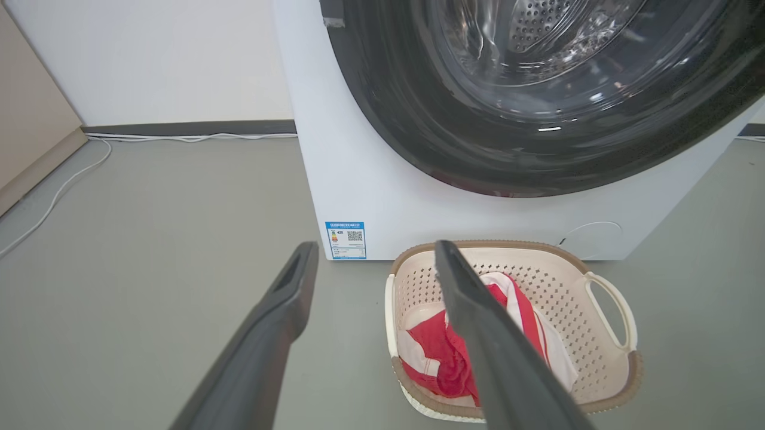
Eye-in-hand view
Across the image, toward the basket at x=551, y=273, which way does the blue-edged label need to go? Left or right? Right.
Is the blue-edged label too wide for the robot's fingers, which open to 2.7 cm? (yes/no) Yes.
